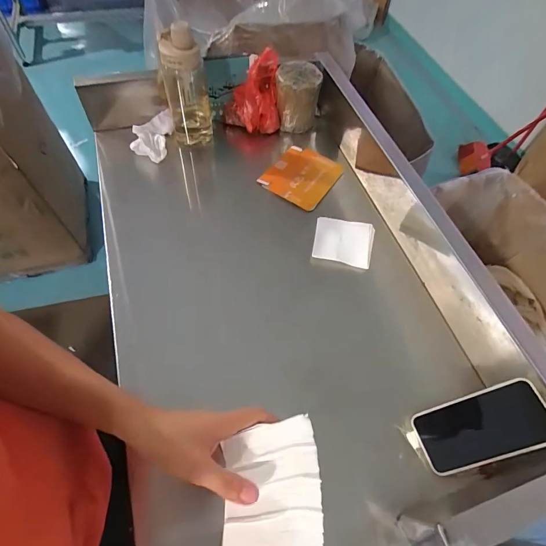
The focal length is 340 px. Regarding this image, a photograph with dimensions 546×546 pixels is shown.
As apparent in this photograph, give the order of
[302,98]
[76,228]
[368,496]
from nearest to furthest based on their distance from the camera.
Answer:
[368,496]
[302,98]
[76,228]

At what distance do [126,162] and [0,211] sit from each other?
2.551ft

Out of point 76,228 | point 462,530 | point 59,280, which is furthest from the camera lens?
point 59,280

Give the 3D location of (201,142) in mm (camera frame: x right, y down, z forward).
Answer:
(-154, -284, 744)

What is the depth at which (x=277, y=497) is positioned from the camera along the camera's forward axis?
34.2 cm

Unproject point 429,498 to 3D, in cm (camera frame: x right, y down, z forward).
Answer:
(19.5, 28.2, 42.7)

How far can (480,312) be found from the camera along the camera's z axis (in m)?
0.50

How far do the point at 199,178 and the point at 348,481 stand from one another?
2.066ft

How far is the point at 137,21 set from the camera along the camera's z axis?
2029 millimetres

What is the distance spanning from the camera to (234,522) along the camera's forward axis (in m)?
0.33

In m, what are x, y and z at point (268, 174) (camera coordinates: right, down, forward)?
(-0.010, -0.202, 0.699)

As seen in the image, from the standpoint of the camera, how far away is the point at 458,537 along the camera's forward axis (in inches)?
12.80

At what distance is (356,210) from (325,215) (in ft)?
0.19

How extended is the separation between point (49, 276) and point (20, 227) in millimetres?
334

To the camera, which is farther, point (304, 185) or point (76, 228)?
point (76, 228)

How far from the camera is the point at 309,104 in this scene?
698mm

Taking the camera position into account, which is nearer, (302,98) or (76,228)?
(302,98)

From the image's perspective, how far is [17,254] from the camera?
131.4 cm

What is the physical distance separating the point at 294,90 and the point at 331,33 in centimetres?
22.9

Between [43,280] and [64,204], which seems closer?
[64,204]

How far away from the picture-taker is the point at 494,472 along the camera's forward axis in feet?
1.42

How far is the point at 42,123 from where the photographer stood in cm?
130.9

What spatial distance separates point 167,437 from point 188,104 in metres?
0.65
